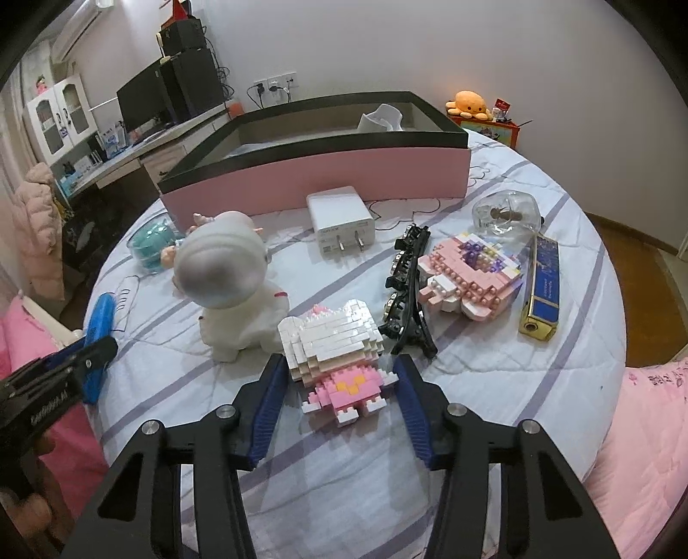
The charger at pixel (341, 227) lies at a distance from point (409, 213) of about 6 centimeters.
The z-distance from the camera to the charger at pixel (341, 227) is 17 centimeters.
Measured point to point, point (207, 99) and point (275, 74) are 37 centimeters apart.
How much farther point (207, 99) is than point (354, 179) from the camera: 74 centimeters.
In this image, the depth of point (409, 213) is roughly 19 centimeters.
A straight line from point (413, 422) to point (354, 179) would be 18 centimeters long.
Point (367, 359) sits 11 centimeters from the camera.
